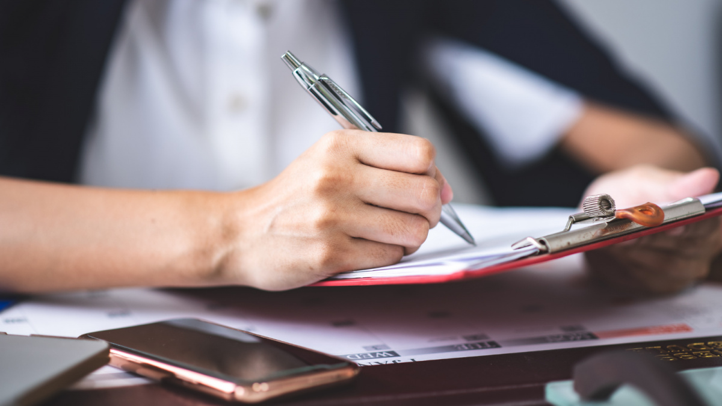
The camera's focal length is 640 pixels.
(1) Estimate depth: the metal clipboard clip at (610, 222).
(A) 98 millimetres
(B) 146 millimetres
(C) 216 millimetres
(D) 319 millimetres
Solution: (D) 319 millimetres
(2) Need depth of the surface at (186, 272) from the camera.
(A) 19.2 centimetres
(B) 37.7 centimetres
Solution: (B) 37.7 centimetres
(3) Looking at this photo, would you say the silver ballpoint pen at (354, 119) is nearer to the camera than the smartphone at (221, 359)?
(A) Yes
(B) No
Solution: (B) No
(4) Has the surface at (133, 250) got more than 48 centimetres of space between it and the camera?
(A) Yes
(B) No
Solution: (B) No
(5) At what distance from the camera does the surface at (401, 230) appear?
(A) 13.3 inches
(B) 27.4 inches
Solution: (A) 13.3 inches
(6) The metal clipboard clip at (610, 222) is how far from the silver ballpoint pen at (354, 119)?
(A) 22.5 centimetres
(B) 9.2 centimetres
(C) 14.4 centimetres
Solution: (C) 14.4 centimetres
